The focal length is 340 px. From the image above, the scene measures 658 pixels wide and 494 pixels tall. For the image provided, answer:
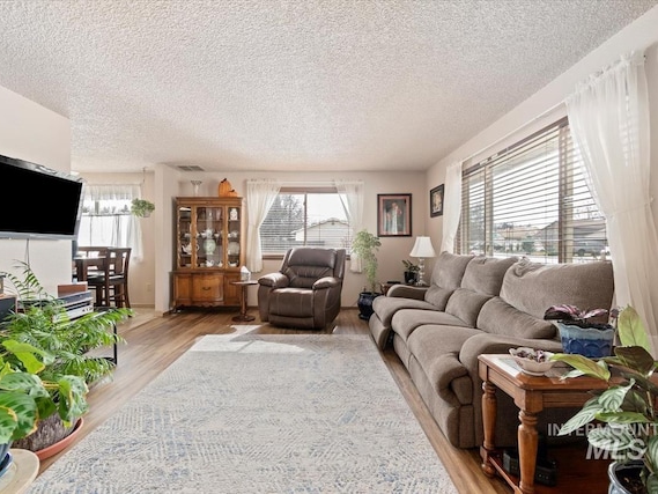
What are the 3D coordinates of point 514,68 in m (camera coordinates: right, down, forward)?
(1.28, -1.23, 2.40)

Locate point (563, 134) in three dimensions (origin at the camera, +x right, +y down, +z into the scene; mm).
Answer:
(1696, -812, 2521)

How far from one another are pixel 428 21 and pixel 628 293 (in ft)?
5.80

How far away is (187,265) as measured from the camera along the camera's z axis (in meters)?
5.51

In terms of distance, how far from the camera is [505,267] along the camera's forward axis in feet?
9.19

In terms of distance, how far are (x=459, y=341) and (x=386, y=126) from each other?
2.28m

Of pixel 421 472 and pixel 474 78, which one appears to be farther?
pixel 474 78

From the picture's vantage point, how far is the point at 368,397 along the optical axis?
7.84 feet

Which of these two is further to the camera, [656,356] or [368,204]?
[368,204]

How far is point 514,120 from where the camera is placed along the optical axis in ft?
10.3

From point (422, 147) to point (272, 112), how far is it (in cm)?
207

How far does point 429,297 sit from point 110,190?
5.44 m

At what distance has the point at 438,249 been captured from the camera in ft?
16.5

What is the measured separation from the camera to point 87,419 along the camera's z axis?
2.09m

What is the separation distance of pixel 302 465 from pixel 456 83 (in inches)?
107

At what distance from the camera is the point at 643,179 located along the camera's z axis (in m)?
1.82

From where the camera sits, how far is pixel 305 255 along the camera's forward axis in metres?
4.97

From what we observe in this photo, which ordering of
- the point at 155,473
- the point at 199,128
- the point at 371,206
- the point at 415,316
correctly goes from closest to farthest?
1. the point at 155,473
2. the point at 415,316
3. the point at 199,128
4. the point at 371,206

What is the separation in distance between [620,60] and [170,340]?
4.37m

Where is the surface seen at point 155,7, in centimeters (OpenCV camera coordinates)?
(-89, -123, 173)

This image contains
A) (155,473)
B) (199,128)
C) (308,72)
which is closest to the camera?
(155,473)

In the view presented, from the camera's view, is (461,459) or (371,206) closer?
(461,459)

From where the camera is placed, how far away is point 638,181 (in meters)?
1.83
